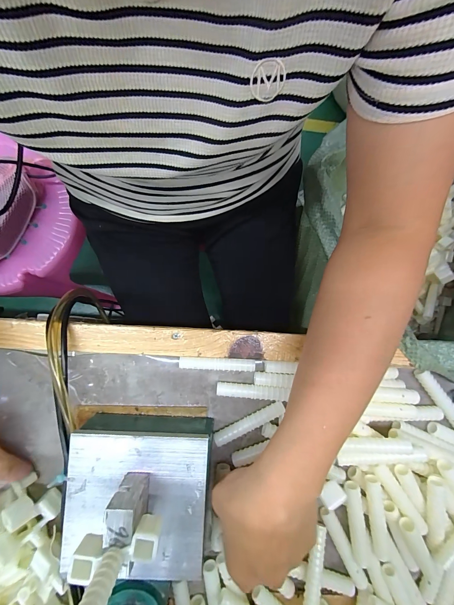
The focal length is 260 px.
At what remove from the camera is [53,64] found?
175mm

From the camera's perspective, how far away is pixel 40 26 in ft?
0.52

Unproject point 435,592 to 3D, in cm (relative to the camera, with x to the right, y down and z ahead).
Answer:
(21.2, 29.6, 26.9)

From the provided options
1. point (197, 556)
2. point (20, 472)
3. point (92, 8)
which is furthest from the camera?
point (20, 472)

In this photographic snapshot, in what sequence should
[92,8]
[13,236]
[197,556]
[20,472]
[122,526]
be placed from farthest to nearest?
[13,236], [20,472], [197,556], [122,526], [92,8]

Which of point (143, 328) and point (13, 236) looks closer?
point (143, 328)

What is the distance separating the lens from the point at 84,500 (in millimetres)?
231

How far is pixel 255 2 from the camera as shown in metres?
0.15

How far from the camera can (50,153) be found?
0.741ft

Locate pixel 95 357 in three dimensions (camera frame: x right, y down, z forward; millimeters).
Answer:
(-139, 58, 280)

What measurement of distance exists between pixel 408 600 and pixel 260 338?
29.9 cm

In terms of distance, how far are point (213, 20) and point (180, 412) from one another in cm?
32.1

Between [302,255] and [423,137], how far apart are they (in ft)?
1.04

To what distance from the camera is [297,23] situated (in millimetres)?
154

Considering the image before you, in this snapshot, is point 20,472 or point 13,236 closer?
point 20,472

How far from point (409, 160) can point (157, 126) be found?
0.19m

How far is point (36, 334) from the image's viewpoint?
26.3cm

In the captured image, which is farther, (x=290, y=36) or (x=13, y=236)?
(x=13, y=236)

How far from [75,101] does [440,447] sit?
452 mm

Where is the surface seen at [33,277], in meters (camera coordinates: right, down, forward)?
(-0.377, -0.049, 0.516)

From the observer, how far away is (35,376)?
0.28m

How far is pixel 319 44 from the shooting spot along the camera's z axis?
16.1 cm

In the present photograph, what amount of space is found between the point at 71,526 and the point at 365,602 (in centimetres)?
29.4
